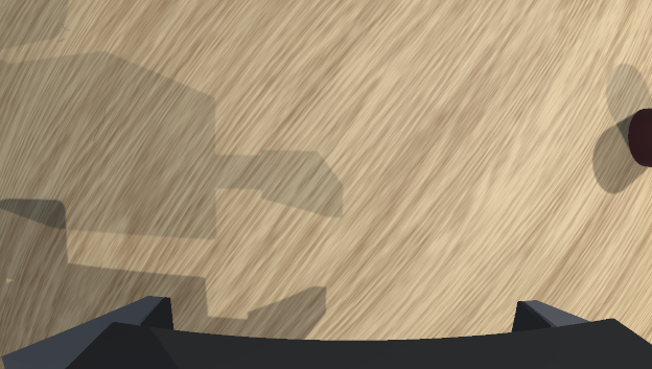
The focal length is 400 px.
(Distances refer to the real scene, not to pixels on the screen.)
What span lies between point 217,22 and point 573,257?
0.782 ft

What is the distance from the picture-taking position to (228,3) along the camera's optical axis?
18.3 cm

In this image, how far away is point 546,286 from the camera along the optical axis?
20.6 cm

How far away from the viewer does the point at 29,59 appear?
182mm

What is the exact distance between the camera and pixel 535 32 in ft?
0.620

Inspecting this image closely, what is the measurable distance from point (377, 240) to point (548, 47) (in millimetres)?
144

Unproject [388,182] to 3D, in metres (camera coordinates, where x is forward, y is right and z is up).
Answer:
(0.196, 0.031, 0.001)

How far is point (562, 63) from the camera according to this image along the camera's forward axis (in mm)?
191

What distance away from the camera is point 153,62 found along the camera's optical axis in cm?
18.5

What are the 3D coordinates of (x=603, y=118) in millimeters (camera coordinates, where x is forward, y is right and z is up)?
(195, 165, 39)

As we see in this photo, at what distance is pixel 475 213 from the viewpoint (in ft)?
0.653

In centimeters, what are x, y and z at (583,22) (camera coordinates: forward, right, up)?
(18.9, 15.3, 9.5)

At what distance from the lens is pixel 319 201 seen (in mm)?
196

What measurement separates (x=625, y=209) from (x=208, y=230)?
24.9 centimetres

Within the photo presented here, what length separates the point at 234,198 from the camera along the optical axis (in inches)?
7.66
